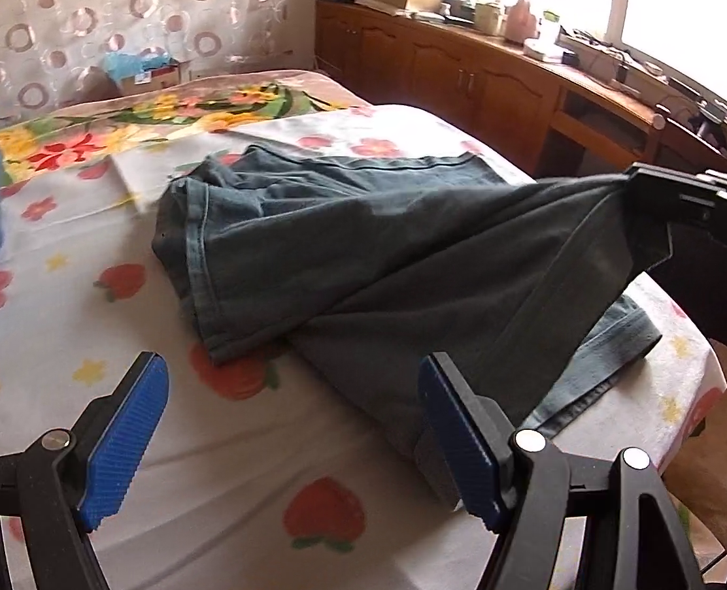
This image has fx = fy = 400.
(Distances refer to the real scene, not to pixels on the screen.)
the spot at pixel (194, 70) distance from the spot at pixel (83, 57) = 63 centimeters
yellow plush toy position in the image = can't see any yellow plush toy
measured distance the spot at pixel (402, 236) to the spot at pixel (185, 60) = 216 centimeters
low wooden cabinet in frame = yes
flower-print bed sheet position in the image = (237, 474)
